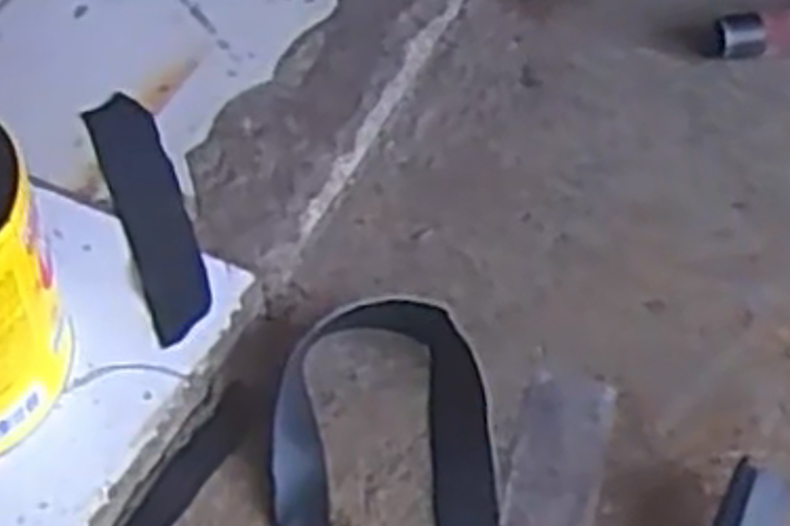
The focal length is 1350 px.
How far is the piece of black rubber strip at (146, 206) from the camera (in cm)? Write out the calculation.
Endpoints: (111, 96), (190, 331)
Real size ≈ 16.0 cm
Apparent size = sqrt((190 - 111)^2 + (331 - 96)^2) = 248 px
Depth = focal length * real size / apparent size = 1350 * 16.0 / 248 = 87.1 cm
